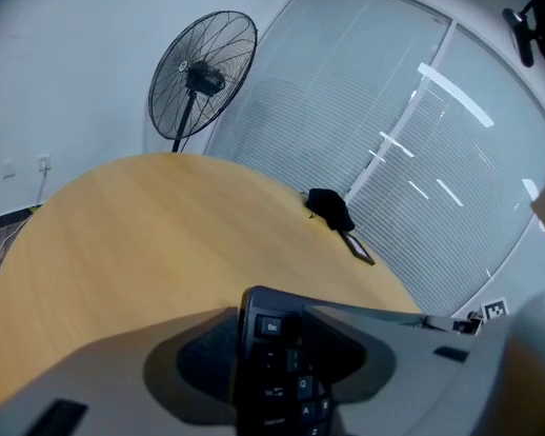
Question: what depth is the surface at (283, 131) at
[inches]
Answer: 34.8 inches

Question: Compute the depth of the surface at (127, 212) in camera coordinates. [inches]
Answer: 6.2 inches

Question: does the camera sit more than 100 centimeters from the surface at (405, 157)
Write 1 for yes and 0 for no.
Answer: 0

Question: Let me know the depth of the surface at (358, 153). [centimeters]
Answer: 74.7 centimeters

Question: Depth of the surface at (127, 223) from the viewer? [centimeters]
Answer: 14.8 centimeters

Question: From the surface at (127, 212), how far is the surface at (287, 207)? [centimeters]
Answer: 39.9 centimeters

